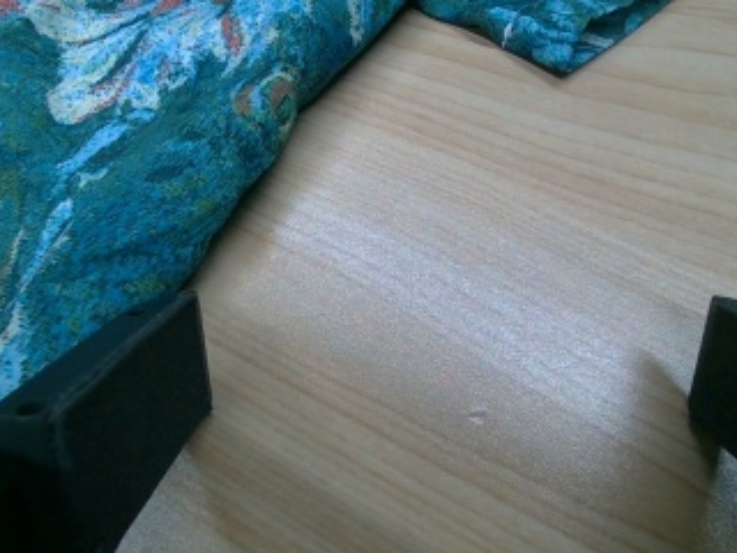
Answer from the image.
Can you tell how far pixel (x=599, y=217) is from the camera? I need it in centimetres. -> 11.1 cm
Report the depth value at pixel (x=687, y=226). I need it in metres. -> 0.109 m
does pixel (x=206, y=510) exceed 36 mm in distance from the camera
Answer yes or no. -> yes
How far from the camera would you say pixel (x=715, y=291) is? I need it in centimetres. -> 10.1 cm
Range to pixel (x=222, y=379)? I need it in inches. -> 3.9 in
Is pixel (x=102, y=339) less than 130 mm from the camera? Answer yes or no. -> yes
